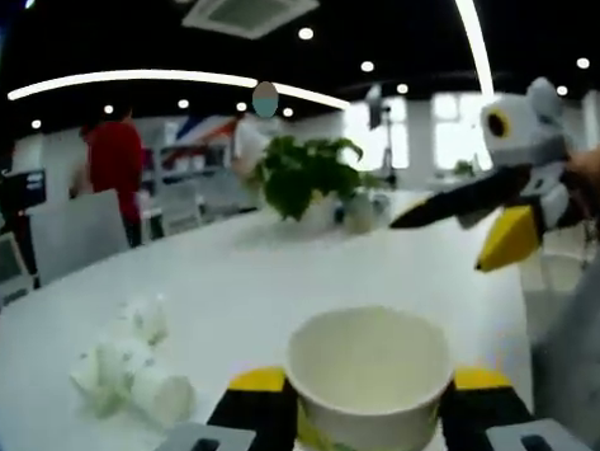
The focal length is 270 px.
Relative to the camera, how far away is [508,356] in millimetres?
193

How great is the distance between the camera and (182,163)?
16.666 ft

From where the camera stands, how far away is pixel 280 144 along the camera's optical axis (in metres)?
0.835

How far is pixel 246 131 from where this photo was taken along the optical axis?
5.222ft

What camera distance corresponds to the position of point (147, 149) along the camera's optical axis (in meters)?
4.527

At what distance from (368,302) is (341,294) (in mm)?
51

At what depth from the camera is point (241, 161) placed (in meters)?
1.602

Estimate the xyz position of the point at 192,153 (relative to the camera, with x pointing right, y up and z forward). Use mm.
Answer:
(-2315, 1517, 5239)

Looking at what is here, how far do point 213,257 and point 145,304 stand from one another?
0.382m

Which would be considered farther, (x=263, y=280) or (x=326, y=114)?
(x=326, y=114)

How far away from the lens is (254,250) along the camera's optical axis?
70.8 cm

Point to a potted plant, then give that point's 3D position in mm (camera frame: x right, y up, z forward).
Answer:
(305,174), at (11, 135, 719)

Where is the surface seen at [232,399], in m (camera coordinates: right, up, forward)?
(-0.027, -0.059, 0.079)

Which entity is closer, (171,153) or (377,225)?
(377,225)

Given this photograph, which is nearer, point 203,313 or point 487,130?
point 487,130

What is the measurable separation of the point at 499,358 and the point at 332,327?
0.220 meters

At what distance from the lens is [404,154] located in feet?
16.616

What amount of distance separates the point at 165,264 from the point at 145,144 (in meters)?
4.954

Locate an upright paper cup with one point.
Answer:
(371, 377)
